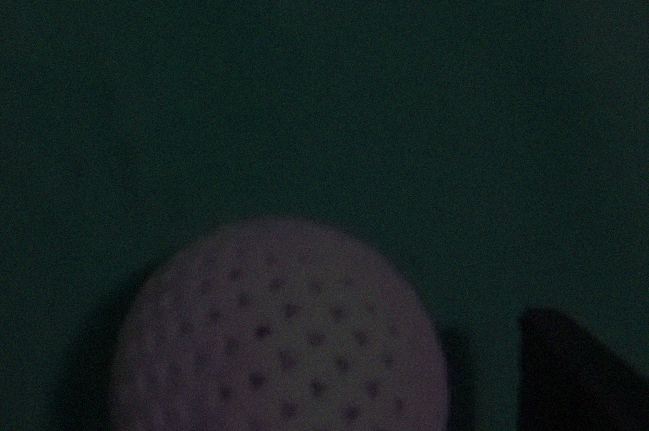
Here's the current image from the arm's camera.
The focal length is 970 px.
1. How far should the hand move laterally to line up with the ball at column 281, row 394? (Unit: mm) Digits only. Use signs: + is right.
4
